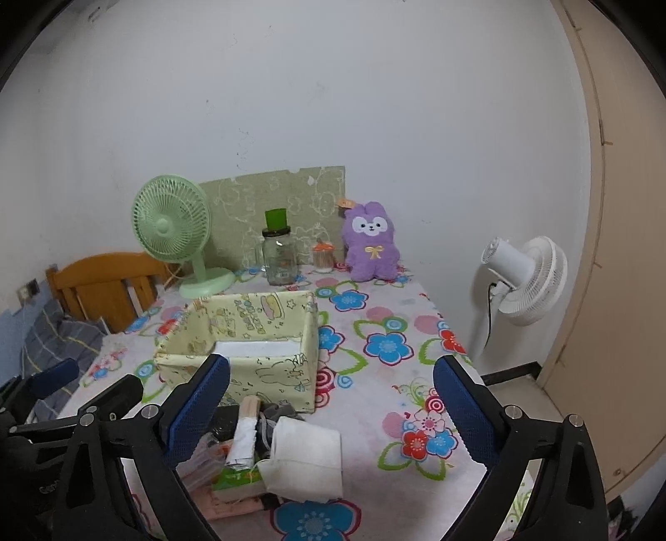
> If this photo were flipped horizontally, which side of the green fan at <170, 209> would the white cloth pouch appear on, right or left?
left
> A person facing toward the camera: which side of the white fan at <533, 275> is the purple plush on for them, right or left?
right
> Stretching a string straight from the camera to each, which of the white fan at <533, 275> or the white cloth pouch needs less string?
the white cloth pouch
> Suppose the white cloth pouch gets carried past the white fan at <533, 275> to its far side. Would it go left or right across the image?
right
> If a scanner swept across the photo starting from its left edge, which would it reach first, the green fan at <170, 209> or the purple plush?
the green fan
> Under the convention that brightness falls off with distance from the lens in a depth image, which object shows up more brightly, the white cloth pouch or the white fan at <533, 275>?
the white cloth pouch
